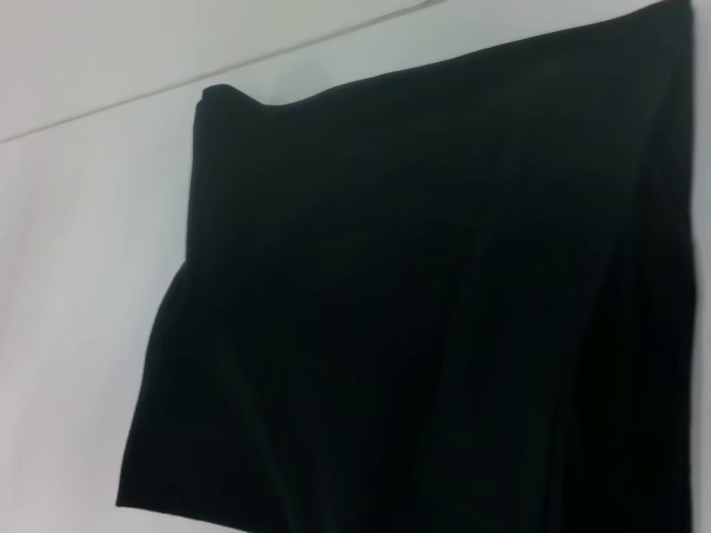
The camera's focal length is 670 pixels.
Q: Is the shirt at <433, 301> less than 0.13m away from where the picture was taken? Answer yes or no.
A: No
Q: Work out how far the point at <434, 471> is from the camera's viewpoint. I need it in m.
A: ~0.274m
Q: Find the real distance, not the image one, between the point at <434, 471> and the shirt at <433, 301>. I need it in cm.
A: ~7.2cm
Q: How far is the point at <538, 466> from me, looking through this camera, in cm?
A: ~24.9cm
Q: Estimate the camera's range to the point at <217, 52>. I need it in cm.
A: ~45.5cm
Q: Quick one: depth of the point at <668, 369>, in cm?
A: ~23.7cm
